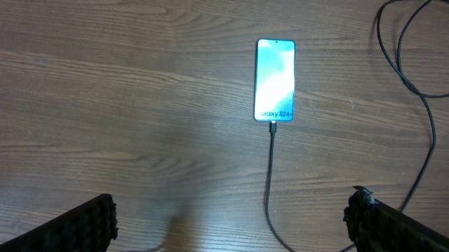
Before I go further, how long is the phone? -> It's 15.7cm long.
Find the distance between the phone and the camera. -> Estimated at 43.8cm.
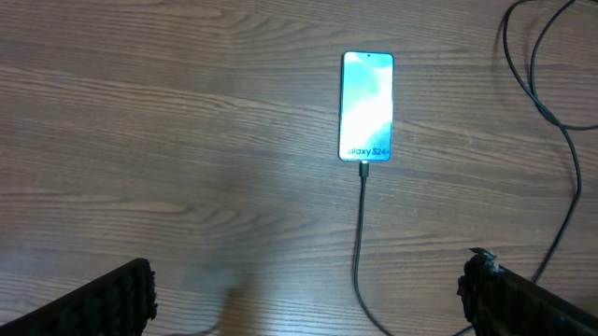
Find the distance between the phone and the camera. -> Estimated at 43.7cm.
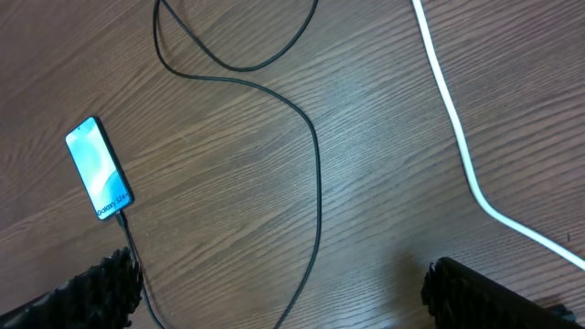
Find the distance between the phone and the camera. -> Estimated at 47.7cm.
